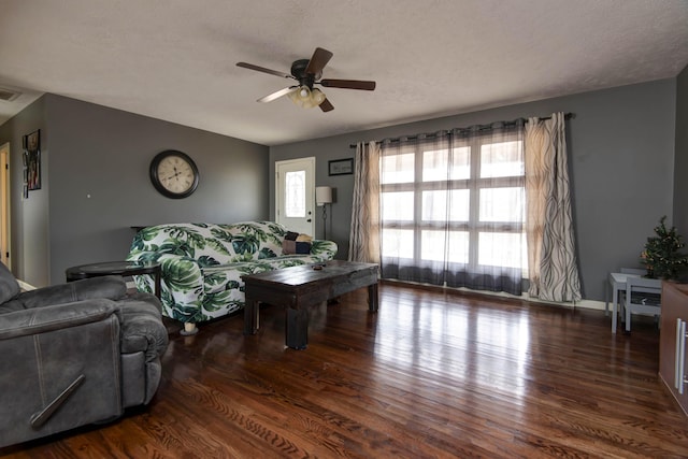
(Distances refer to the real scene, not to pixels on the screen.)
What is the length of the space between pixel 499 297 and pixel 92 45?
475cm

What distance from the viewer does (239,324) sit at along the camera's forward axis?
3039 mm

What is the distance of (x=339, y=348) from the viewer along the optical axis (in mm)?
2492

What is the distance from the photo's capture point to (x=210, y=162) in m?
5.25

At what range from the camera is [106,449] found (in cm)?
141

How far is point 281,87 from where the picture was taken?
11.1 feet

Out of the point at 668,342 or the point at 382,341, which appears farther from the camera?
the point at 382,341

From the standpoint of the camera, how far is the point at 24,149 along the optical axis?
162 inches

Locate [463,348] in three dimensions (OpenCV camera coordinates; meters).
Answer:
(0.92, 0.91, 2.50)

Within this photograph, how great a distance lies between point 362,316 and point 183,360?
165cm

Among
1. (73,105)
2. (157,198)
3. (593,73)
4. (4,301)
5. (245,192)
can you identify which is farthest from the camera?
(245,192)

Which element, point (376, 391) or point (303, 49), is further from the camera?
point (303, 49)

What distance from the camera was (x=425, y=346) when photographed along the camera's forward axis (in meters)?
2.53

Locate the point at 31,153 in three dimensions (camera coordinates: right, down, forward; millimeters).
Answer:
(-3756, -918, 3932)

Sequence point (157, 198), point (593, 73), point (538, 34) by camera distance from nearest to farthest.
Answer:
point (538, 34), point (593, 73), point (157, 198)

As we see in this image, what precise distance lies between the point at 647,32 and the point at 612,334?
7.76 feet

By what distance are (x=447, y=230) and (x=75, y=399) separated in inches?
155

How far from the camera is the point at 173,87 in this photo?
3420 mm

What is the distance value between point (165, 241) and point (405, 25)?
9.29ft

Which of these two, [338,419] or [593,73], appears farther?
[593,73]

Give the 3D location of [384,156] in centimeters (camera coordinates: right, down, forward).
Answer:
(60, -109, 489)

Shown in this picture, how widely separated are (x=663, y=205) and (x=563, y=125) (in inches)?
48.3

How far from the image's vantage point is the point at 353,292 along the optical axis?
169 inches
